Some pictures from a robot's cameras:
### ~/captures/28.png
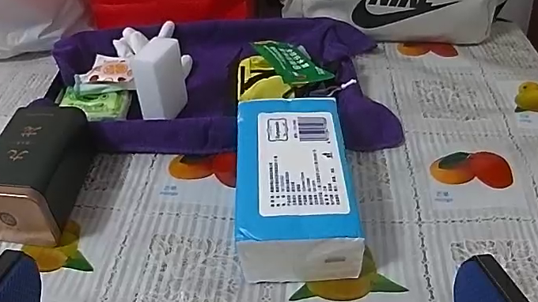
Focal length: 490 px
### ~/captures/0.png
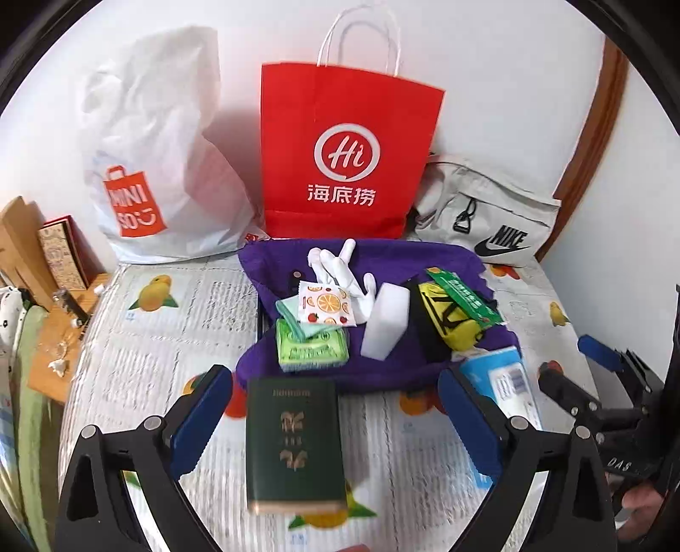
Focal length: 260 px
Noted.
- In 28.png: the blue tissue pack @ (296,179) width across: 8.6 centimeters
